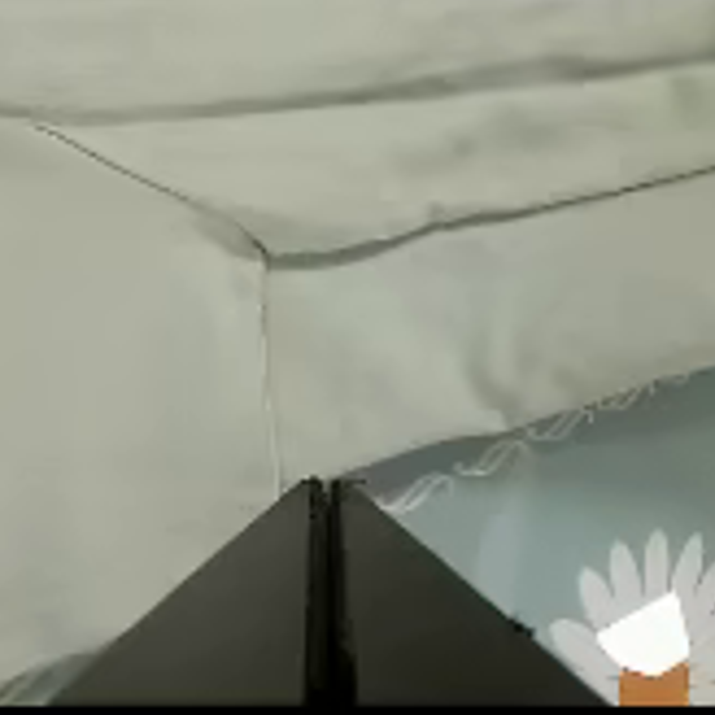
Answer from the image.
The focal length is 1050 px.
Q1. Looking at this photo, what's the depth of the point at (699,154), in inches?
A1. That's 16.9 in.

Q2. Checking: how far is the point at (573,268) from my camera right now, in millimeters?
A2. That's 392 mm.

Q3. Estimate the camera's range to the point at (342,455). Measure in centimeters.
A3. 33.7 cm from the camera.

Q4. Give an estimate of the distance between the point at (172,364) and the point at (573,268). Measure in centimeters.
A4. 16.3 cm

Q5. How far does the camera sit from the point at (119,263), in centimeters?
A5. About 30.0 cm.

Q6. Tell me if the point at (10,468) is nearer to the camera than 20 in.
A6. Yes

